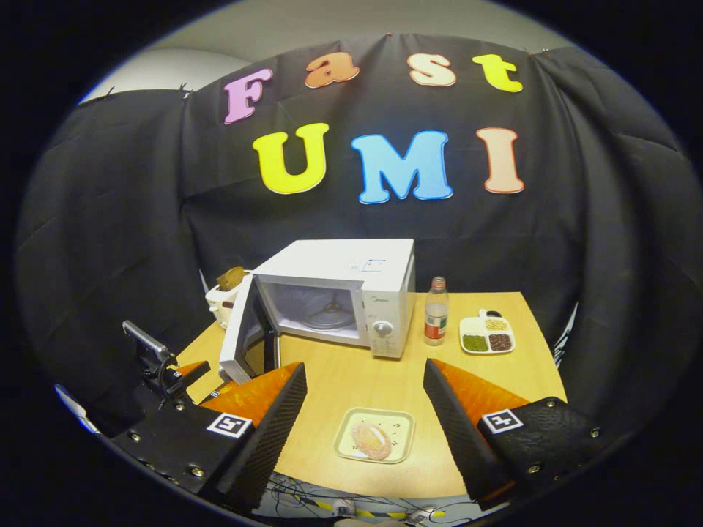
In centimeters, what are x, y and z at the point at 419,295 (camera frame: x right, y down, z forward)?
(24.6, 13.1, 81.9)

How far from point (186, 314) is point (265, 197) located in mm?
786

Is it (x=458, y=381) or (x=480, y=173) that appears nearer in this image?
(x=458, y=381)

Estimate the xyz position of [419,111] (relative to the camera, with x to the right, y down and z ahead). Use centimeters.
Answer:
(23.4, -62.3, 65.0)

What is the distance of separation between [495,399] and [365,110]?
36.96 inches

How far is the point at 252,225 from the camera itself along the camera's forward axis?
973 millimetres

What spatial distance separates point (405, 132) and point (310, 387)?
0.942m

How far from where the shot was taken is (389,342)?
1.688 ft

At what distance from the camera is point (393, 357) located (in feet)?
1.825

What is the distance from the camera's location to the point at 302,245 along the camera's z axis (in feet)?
2.572

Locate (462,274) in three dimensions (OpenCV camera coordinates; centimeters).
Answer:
(44.0, 4.6, 85.7)

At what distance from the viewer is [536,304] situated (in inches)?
30.36

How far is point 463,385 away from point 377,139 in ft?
2.828

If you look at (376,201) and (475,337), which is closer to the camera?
(475,337)

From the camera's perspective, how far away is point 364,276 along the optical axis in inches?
20.28

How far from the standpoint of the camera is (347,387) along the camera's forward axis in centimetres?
47.9

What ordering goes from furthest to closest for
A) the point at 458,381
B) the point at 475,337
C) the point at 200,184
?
the point at 200,184, the point at 475,337, the point at 458,381

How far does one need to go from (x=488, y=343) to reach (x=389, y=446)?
38.9 centimetres

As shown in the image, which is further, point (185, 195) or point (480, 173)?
point (185, 195)

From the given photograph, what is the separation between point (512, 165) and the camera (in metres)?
0.639

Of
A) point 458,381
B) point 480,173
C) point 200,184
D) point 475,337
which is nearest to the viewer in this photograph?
point 458,381

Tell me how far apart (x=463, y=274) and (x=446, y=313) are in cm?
40.7

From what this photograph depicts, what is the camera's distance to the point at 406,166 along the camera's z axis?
756mm
